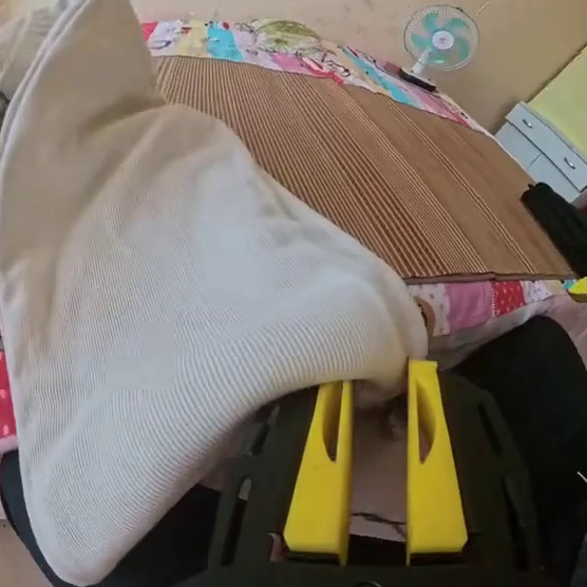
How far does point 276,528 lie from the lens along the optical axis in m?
0.056

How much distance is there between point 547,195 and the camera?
2.503 feet

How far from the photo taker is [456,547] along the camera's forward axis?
0.136 feet

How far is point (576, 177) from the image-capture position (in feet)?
4.708

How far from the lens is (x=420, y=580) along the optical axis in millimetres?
33

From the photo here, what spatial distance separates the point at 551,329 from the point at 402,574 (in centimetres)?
65.2

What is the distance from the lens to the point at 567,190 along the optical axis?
1.527 m

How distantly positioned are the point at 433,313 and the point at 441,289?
4.7 centimetres

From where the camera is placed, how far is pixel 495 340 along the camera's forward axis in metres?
0.470

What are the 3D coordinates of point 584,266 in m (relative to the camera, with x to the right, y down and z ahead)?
(0.923, -0.158, 0.672)

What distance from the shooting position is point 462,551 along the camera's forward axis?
40mm

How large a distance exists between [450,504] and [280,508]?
0.043m

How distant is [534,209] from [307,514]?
1.141 m

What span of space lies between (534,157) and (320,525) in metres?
2.728

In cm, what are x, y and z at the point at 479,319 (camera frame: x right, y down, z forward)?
(29.5, 3.1, 41.4)

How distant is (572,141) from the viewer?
144.9 centimetres

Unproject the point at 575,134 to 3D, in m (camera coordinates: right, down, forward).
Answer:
(1.912, -1.394, 1.428)
